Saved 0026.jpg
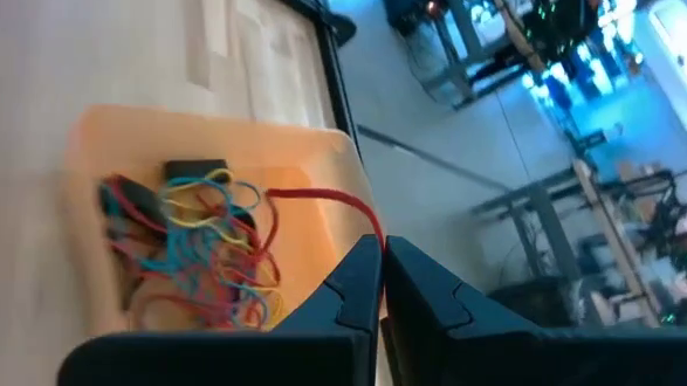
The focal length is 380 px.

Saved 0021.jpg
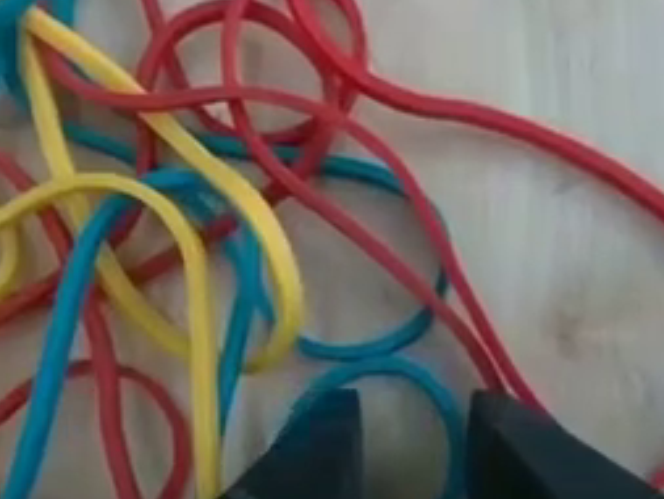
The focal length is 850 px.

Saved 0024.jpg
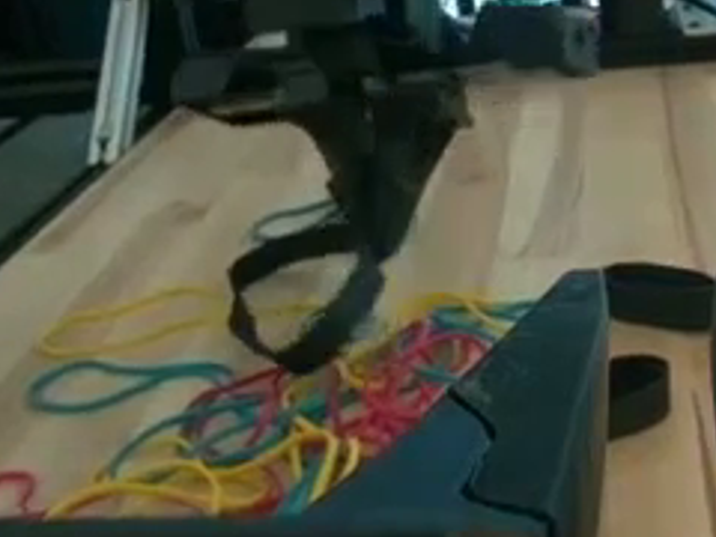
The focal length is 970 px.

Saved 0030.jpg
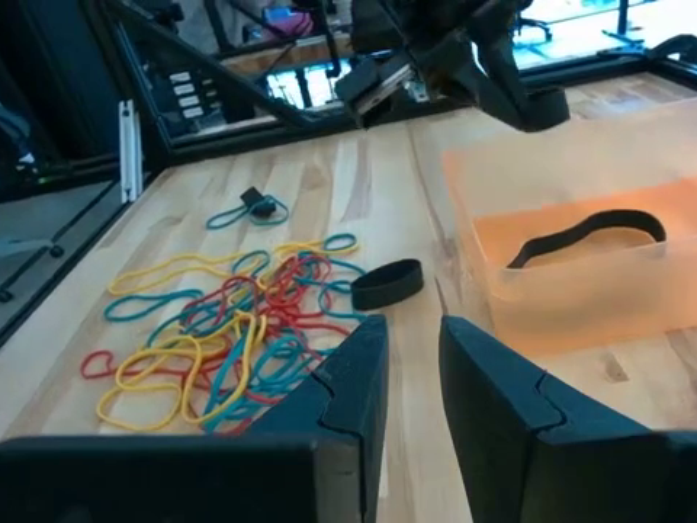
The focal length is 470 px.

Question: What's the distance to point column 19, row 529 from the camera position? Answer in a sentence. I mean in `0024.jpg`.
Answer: The photo places point column 19, row 529 at a depth of 0.04 m.

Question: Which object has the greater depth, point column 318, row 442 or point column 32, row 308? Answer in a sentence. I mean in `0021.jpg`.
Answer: Of point column 318, row 442 and point column 32, row 308, the more distant from the viewpoint is point column 32, row 308.

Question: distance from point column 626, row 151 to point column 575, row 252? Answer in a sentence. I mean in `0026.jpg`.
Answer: Between point column 626, row 151 and point column 575, row 252, the distance is 1.89 m.

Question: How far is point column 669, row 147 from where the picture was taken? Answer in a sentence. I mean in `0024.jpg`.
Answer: Point column 669, row 147 appears at a camera distance of 0.56 m.

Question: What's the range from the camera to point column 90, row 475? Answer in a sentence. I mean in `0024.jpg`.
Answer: The range from the camera to point column 90, row 475 is 0.40 m.

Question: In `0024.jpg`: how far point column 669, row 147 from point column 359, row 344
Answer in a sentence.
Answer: Point column 669, row 147 and point column 359, row 344 sit about 0.24 m from each other.

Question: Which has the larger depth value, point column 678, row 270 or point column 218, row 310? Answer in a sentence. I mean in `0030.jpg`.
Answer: Looking at point column 678, row 270 and point column 218, row 310, the one further back is point column 218, row 310.

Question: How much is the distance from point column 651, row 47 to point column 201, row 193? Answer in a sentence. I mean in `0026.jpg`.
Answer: A string stretched from point column 651, row 47 to point column 201, row 193 would measure 4.72 m.

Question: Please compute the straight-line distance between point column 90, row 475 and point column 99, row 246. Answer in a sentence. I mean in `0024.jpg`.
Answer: The segment joining point column 90, row 475 and point column 99, row 246 has a length of 0.21 m.

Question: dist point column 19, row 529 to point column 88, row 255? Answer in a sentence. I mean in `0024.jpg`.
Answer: In the real scene, point column 19, row 529 and point column 88, row 255 are separated by 0.55 m, point to point.

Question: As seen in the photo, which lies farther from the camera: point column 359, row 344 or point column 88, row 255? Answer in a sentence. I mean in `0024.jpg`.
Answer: Of the two, point column 359, row 344 and point column 88, row 255, the farther is point column 88, row 255.

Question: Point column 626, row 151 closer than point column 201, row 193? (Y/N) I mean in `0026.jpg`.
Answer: N

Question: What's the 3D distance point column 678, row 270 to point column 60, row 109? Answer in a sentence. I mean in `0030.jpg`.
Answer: Going straight from point column 678, row 270 to point column 60, row 109 covers 3.34 m.

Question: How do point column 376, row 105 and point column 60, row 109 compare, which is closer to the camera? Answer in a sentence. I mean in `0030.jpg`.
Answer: Point column 376, row 105 and point column 60, row 109 differ in depth, and the closer of them is point column 376, row 105.

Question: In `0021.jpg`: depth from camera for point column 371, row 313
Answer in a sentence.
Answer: The distance between the lens and point column 371, row 313 is 0.11 m.

